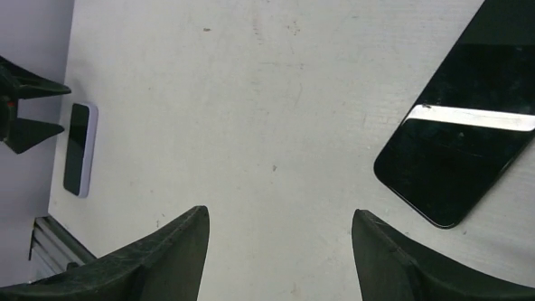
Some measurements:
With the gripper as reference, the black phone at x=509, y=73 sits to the right.
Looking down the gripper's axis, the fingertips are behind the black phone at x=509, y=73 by 0.095 metres.
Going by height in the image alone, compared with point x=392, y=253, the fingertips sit higher.
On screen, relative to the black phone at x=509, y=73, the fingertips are lower.
